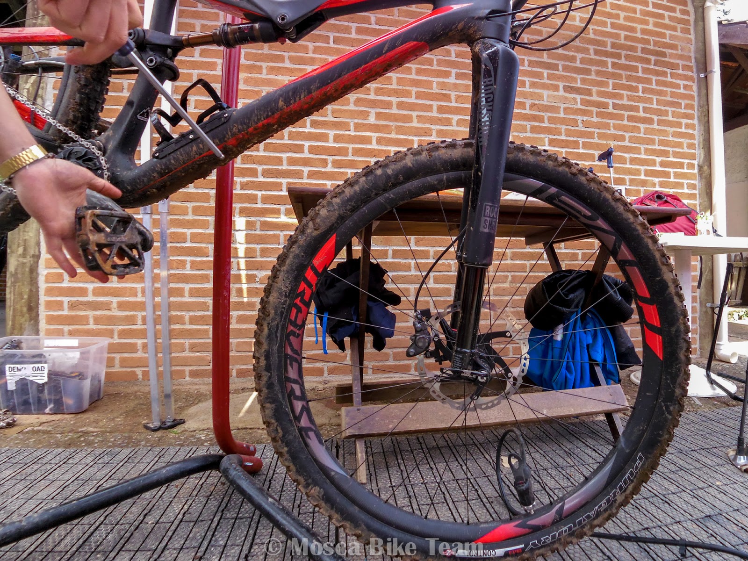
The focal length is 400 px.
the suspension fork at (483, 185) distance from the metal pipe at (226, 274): 54.1 centimetres
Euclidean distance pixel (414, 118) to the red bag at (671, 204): 102.5 centimetres
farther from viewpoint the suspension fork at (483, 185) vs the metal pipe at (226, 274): the metal pipe
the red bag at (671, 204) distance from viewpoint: 151.3 centimetres
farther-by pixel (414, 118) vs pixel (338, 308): 50.9 centimetres
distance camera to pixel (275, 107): 68.6 centimetres
